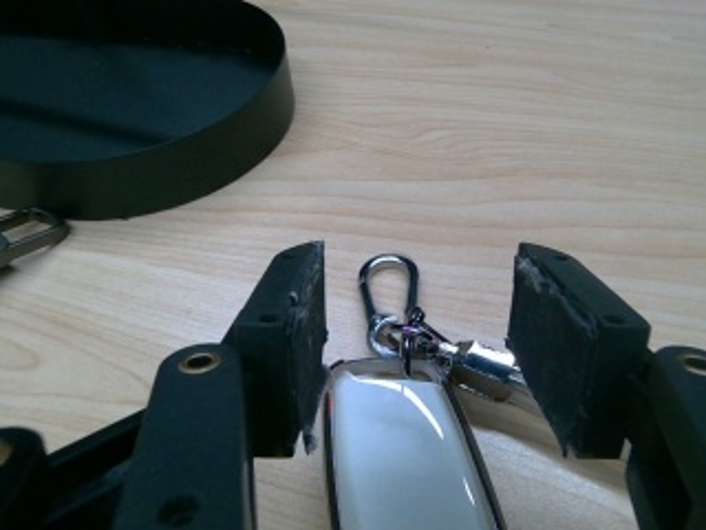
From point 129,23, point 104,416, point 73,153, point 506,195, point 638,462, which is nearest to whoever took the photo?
point 638,462

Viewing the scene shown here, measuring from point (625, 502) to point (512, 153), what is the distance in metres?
0.151

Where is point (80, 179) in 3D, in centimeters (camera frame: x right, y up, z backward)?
(-10.5, 3.3, -19.1)

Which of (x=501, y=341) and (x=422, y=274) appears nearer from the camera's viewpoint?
(x=501, y=341)

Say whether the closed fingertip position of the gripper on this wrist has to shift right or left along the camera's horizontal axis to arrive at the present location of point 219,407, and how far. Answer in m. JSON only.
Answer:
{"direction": "left", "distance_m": 0.032}

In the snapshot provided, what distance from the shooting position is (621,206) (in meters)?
0.193

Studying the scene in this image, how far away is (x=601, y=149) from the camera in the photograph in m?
0.218

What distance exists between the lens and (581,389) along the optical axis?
7.4cm

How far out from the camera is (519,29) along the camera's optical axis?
300 mm

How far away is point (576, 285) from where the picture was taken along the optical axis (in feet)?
0.265

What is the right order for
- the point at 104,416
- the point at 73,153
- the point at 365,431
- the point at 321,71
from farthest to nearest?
1. the point at 321,71
2. the point at 73,153
3. the point at 104,416
4. the point at 365,431

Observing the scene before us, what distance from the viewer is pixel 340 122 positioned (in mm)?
243

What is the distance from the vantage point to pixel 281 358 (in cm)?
7.5

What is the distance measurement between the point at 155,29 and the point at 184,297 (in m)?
0.208

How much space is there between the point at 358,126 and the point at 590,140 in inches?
4.42

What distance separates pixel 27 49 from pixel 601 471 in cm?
38.0

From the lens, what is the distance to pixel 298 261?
0.096 meters

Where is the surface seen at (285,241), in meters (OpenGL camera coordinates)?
(-0.026, 0.009, -0.192)

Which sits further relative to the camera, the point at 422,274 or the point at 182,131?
the point at 182,131

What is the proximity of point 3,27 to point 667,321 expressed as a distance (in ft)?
1.363

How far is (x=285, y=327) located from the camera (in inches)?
2.95

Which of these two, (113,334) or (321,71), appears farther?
(321,71)

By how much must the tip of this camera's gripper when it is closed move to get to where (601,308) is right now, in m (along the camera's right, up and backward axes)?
(0.024, 0.000, 0.038)

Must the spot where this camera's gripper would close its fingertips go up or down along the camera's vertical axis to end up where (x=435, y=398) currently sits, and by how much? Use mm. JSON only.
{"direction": "down", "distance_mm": 30}

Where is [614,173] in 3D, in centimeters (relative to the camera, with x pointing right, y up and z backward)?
(11.7, 4.1, -20.6)

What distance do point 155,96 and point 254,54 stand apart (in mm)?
62

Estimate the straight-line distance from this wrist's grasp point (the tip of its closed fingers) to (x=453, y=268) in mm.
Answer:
70
